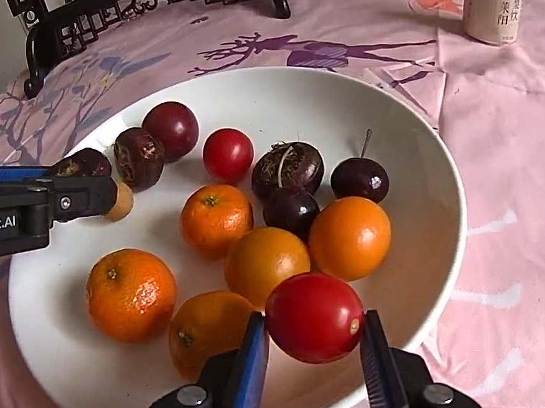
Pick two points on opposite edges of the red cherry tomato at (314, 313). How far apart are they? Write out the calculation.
True size ~ 2.8 cm
Edge pixels: (305, 272), (326, 362)
Size in pixels = sqrt((326 - 305)**2 + (362 - 272)**2) = 92 px
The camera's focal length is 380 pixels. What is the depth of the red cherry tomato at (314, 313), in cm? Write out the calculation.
Distance = focal length * true size / size in pixels = 380 * 2.8 / 92 = 11.6 cm
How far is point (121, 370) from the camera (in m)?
0.157
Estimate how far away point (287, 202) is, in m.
0.180
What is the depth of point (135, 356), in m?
0.163
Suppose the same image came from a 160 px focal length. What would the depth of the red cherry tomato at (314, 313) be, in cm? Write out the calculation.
Distance = focal length * true size / size in pixels = 160 * 2.8 / 92 = 4.9 cm
